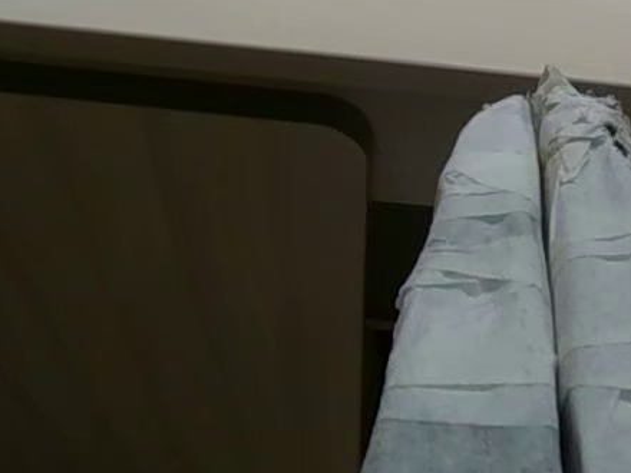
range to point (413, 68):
30.8 cm
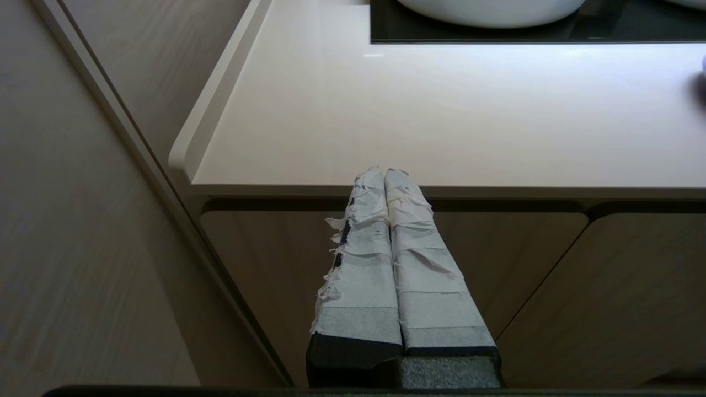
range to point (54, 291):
30.3 cm
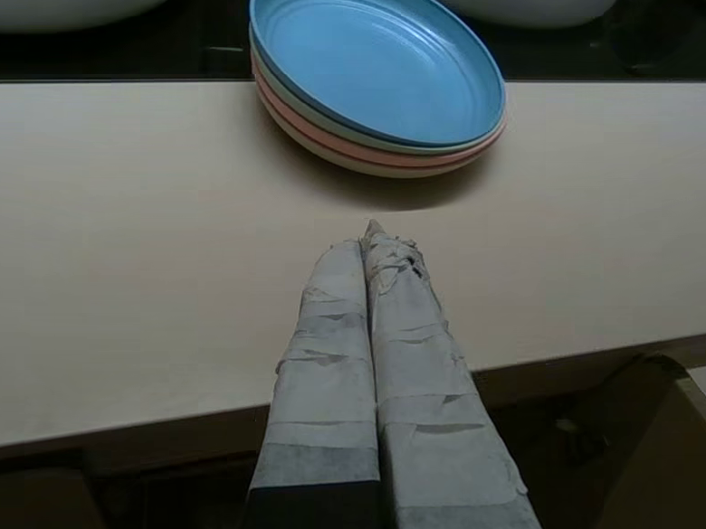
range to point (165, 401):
28.5 cm
